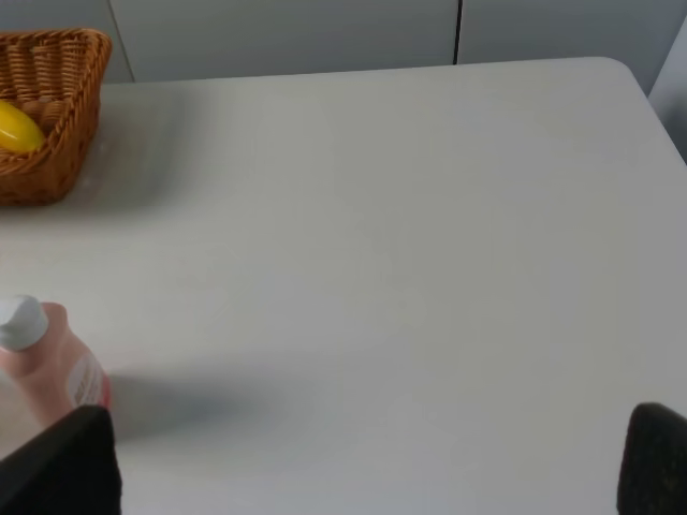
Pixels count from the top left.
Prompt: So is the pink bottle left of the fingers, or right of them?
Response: The pink bottle is positioned to the gripper's left.

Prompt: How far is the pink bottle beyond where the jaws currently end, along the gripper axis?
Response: Counting only the direction the gripper points, the pink bottle is ahead of the jaw tips by 20.3 cm.

